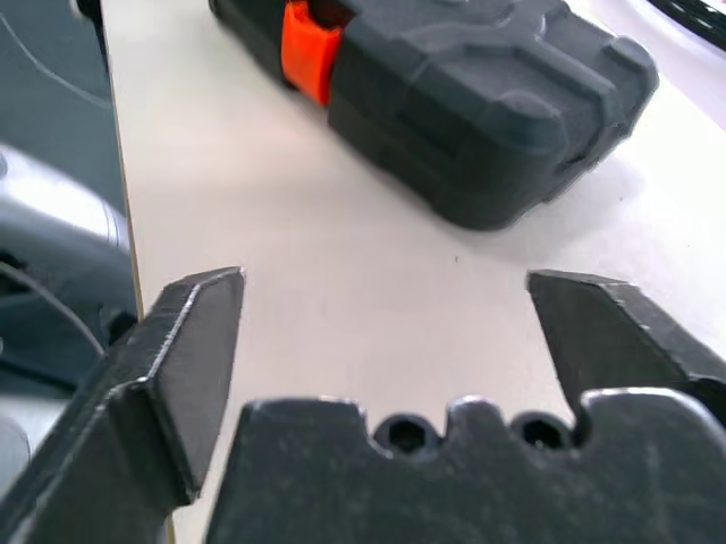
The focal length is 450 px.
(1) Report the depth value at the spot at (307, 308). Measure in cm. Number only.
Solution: 17.1
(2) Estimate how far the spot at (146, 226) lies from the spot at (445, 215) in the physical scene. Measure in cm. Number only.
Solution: 13.2
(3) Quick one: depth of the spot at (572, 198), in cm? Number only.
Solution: 22.5
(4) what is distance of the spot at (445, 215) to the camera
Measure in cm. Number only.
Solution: 21.5
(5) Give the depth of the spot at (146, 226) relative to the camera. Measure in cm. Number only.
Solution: 18.0
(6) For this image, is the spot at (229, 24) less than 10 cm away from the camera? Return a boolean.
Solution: False
